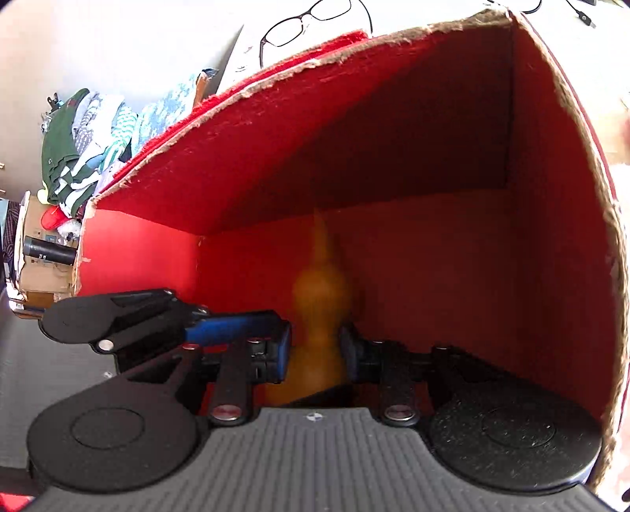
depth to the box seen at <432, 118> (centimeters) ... 11
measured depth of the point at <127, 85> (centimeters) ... 55
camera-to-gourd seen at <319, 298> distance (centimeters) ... 14
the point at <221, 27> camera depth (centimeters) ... 43
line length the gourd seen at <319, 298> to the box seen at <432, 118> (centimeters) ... 10
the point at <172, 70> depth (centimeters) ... 53
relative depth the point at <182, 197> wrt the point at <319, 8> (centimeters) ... -11
